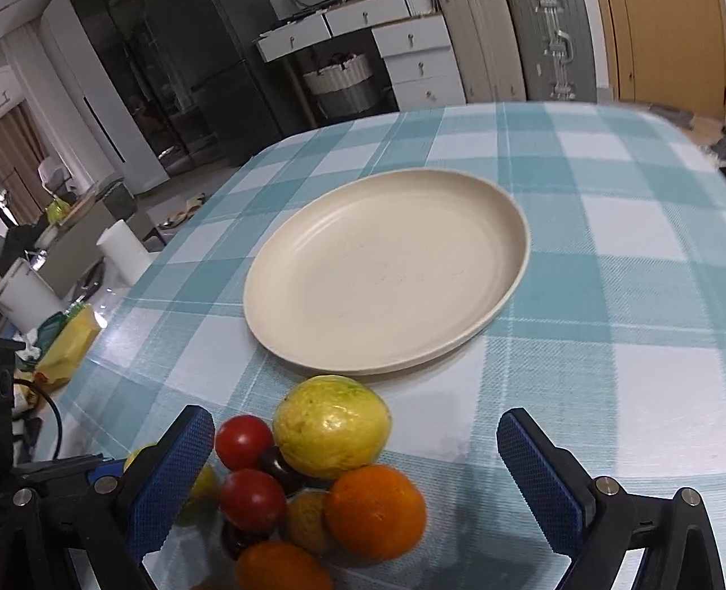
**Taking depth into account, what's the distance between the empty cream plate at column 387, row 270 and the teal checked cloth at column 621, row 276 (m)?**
0.174 meters.

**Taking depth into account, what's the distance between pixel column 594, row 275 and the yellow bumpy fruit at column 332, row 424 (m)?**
0.196 meters.

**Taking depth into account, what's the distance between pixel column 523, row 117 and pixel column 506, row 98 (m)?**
1.456 meters.

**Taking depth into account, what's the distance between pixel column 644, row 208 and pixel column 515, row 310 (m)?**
0.180 meters.

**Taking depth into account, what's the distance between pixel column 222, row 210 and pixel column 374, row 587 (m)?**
0.498 meters.

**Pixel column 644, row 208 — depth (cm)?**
22.6 centimeters.

